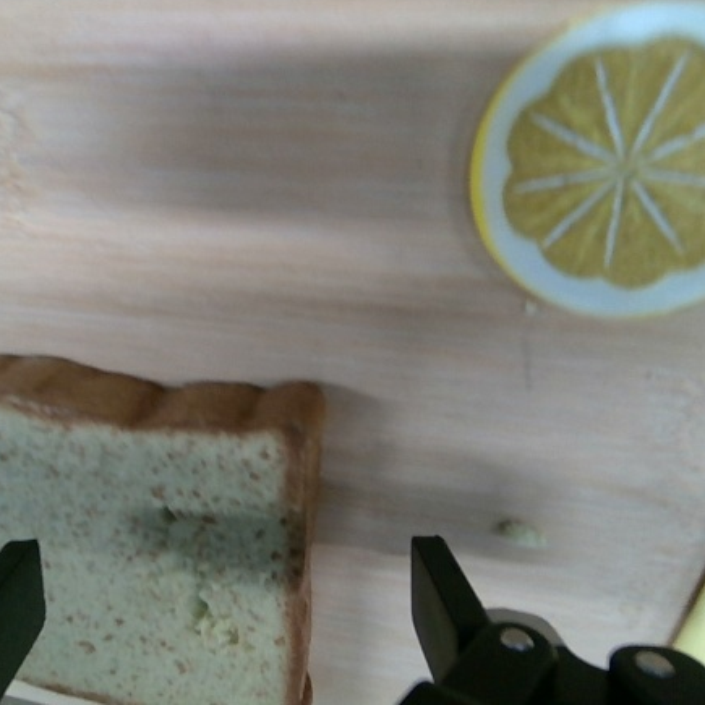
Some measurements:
Q1. How far forward of the tool tip is the bread, along the tool axis? Tell me briefly.
A1. Close to 1.0 cm.

Q2. distance left right from fingers to the lemon slice? Tell me briefly.
A2. Approximately 7.8 cm right.

Q3. how far left-right is the bread relative to the hand
Tell me briefly.
A3. I'd say 4.4 cm left.

